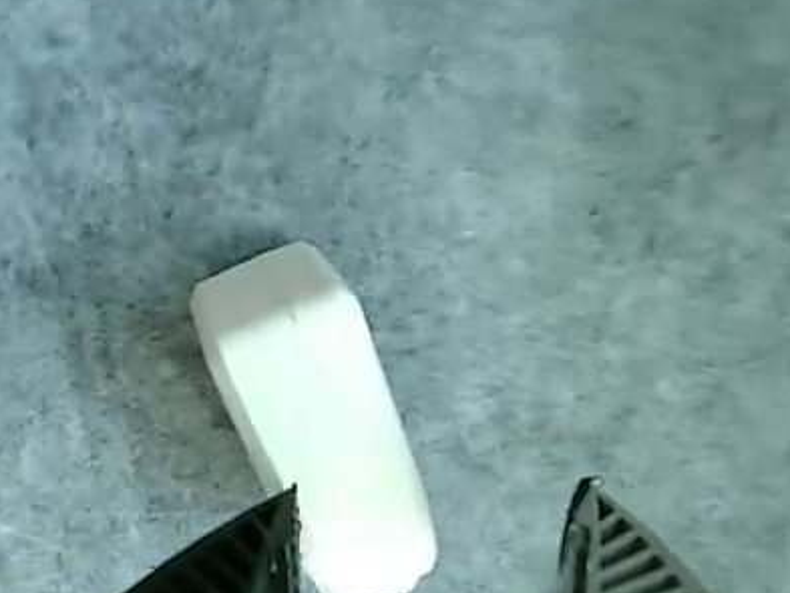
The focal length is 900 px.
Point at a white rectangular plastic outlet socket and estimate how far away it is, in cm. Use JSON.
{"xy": [306, 413], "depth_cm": 12.4}
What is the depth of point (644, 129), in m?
0.147
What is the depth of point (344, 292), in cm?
12.4
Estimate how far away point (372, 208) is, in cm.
14.4
